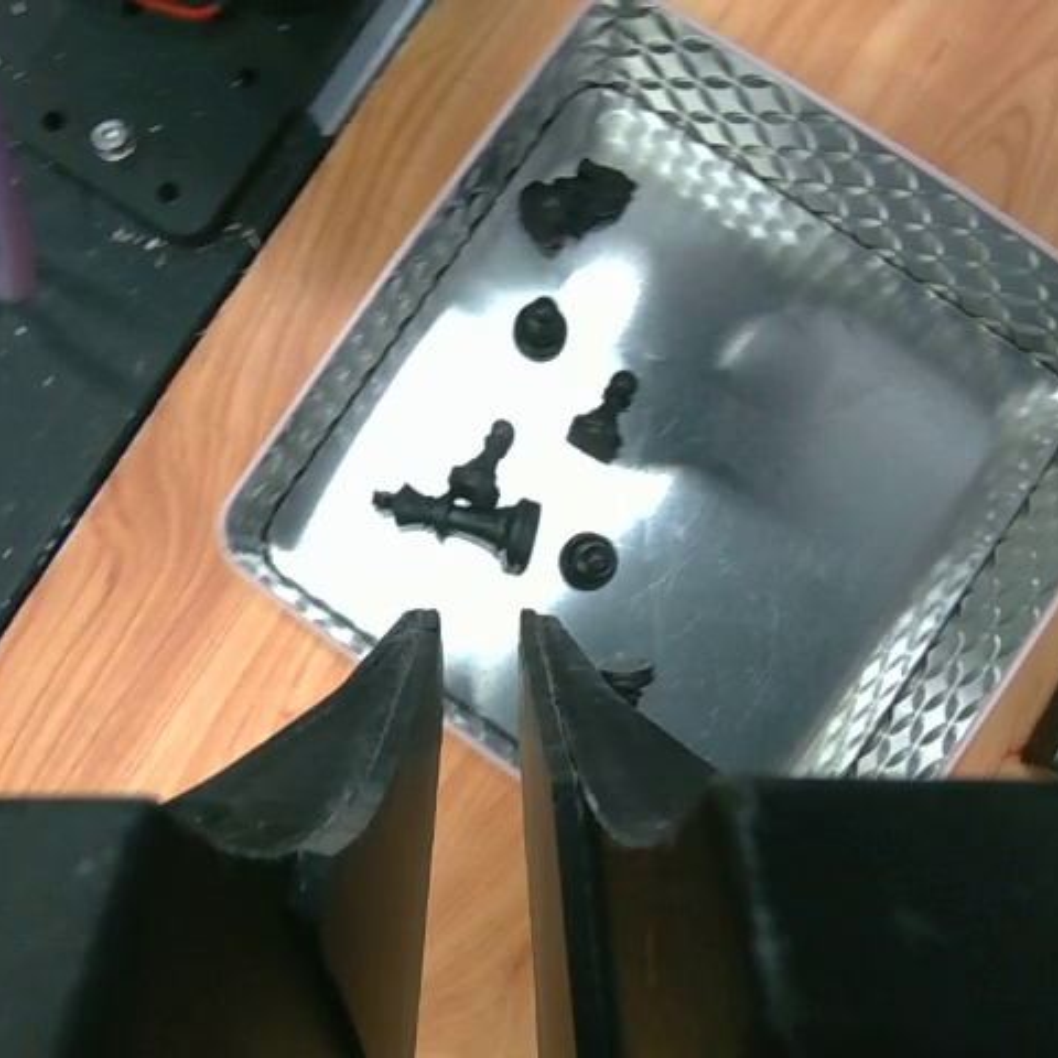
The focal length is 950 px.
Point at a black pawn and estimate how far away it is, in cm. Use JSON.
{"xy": [596, 428], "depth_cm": 25.4}
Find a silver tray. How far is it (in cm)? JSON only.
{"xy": [907, 406], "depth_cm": 26.5}
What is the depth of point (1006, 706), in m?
0.26
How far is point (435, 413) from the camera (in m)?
0.27
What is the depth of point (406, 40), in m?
0.28
